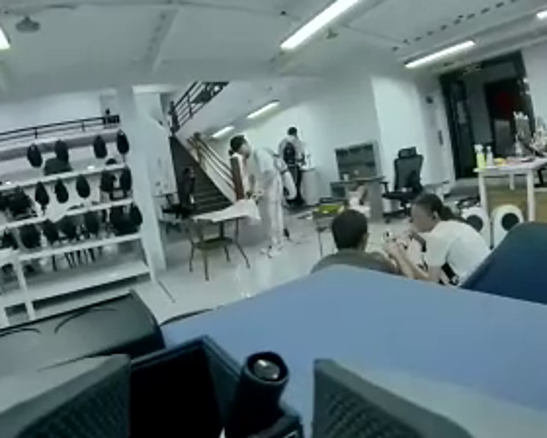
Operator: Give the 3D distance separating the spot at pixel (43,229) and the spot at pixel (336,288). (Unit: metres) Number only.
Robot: 3.13
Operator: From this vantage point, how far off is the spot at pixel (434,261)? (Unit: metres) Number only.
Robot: 1.57
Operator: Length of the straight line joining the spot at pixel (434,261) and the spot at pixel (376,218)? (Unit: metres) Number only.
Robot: 3.37
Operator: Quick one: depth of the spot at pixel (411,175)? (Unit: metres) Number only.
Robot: 4.50
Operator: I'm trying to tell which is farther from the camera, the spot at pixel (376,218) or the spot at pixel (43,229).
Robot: spot at pixel (376,218)
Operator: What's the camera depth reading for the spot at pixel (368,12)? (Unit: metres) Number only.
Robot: 2.92
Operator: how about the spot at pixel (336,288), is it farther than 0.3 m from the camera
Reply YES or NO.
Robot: YES
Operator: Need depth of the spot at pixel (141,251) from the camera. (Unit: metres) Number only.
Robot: 3.57
